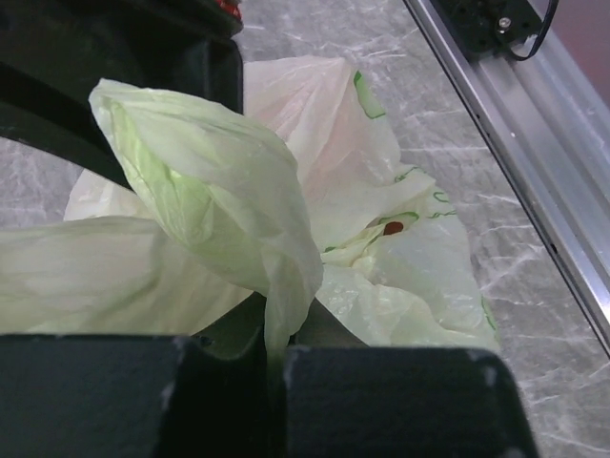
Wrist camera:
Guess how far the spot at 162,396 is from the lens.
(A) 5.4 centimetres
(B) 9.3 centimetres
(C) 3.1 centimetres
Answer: C
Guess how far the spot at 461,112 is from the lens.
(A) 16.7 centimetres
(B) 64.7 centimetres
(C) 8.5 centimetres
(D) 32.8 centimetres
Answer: D
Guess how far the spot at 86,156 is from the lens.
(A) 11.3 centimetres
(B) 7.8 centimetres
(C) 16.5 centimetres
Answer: A
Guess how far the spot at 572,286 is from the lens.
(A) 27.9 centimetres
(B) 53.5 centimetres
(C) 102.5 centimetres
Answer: A
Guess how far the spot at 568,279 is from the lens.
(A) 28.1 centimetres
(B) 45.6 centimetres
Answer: A
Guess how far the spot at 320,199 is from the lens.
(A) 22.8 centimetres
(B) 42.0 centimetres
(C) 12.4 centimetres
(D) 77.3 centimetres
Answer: A
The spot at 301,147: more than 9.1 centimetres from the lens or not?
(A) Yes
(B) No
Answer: A
